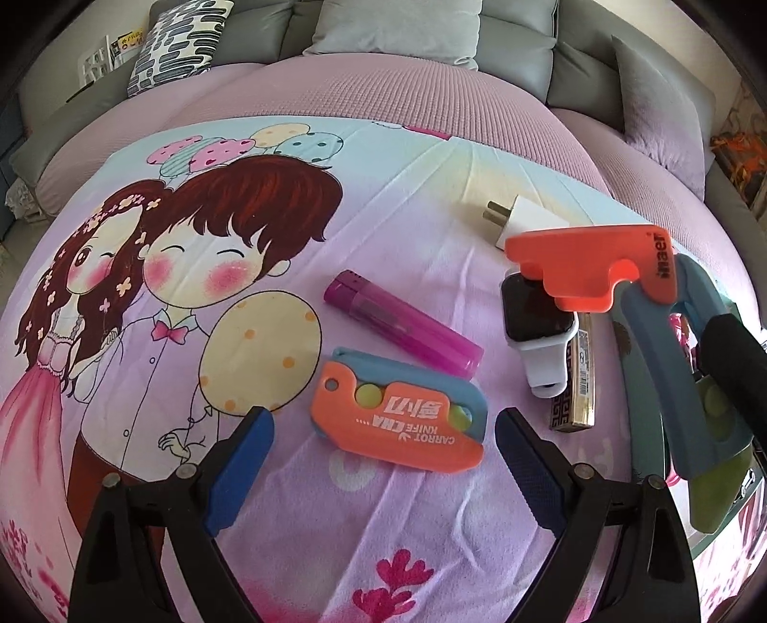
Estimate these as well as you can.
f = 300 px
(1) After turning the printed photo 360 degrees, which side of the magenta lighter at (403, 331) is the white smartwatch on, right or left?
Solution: Right
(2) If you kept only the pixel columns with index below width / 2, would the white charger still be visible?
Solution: No
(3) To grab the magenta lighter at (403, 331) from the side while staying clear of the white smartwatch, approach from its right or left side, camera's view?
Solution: Left
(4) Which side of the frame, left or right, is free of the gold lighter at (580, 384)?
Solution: Left
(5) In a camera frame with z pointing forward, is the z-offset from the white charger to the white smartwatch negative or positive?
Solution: Negative
